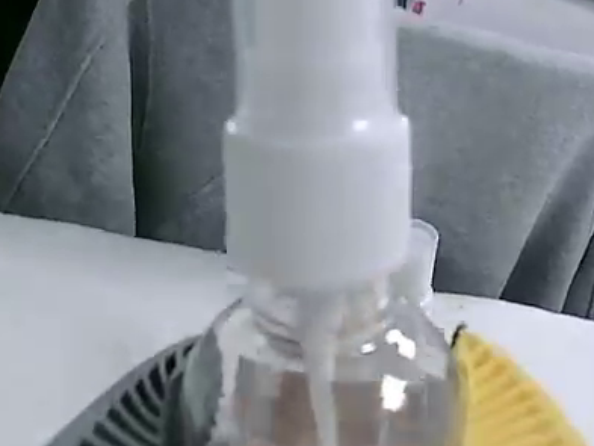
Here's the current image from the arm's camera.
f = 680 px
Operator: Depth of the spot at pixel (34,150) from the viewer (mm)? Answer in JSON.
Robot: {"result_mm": 511}
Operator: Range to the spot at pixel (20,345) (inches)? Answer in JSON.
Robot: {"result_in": 14.6}
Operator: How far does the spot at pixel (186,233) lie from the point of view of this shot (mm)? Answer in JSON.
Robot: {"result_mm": 546}
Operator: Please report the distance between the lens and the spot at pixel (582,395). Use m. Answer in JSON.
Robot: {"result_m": 0.431}
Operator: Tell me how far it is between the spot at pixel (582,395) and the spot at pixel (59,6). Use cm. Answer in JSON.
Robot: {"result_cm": 43.1}
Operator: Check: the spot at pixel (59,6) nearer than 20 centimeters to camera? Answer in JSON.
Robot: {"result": false}
